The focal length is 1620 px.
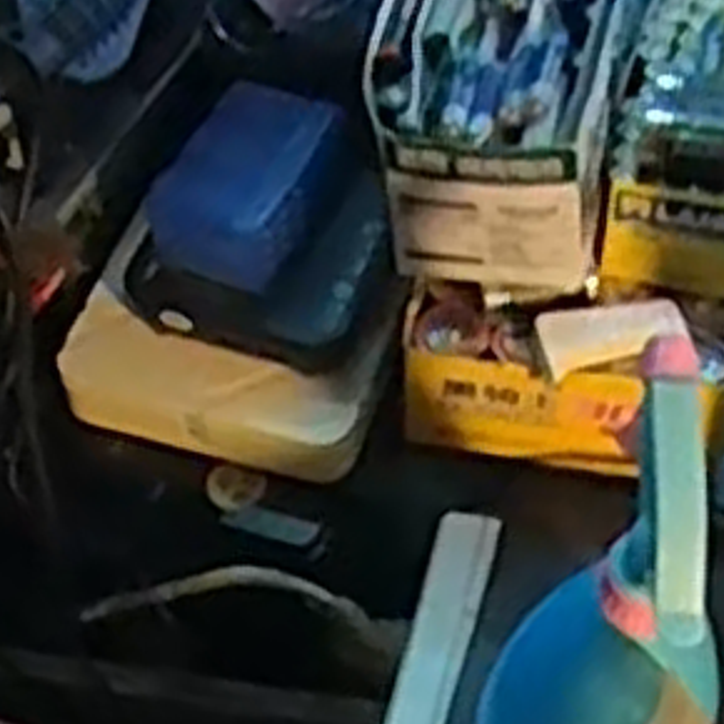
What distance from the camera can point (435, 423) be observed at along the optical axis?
2.361 feet

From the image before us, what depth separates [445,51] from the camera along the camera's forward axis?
2.193 feet

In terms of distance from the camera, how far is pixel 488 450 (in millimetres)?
722

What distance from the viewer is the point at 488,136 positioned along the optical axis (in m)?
0.63

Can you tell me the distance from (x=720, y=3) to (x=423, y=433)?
235mm

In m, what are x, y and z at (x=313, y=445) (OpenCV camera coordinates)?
(-0.021, 0.036, 0.701)

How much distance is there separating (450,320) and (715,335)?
0.364 ft

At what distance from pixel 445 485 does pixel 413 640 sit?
0.326ft

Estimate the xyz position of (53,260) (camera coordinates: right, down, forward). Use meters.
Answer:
(-0.145, -0.048, 0.760)

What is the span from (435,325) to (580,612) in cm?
20.3

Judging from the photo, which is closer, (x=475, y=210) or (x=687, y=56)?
(x=475, y=210)

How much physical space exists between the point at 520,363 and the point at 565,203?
0.08 m

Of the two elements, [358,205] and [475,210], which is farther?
[358,205]

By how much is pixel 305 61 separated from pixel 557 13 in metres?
0.11

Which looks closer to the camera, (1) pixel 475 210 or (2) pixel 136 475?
(1) pixel 475 210

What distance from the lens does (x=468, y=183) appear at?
639 millimetres

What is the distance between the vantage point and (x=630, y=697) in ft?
1.71

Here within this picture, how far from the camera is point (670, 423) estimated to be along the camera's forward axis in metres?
0.49

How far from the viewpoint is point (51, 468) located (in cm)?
74.0

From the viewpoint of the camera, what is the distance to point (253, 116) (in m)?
0.73

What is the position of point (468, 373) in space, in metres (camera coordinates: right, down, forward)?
(0.045, 0.005, 0.695)
